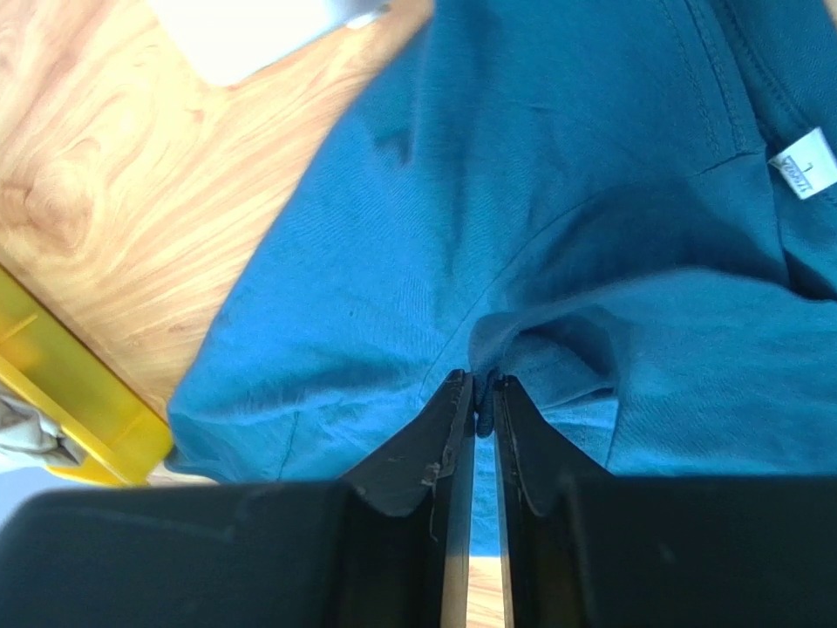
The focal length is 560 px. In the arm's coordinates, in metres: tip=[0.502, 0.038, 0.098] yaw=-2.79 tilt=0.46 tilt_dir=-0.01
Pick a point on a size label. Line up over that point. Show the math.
Size label: at (807, 164)
Going straight down, the gripper lands at: (560, 253)
Offset right in the image ≈ 0.063 m
Offset up in the image ≈ 0.044 m
Image right, in the arm's axes = (cos(yaw), sin(yaw)) = (cos(-2.79), sin(-2.79)) = (-0.939, -0.344)
Image up, in the arm's axes = (-sin(yaw), cos(yaw)) = (0.344, -0.939)
Move = offset right * image right + offset up * image up = 0.063 * (-0.939, -0.344) + 0.044 * (0.344, -0.939) = (-0.044, -0.063) m
Goal = tip + move = (0.502, 0.038) + (-0.044, -0.063) = (0.458, -0.025) m
Distance to move = sqrt((-0.044)^2 + (-0.063)^2) = 0.077 m
Lined up to begin with (within 0.02 m)? 0.077 >= 0.02, so no
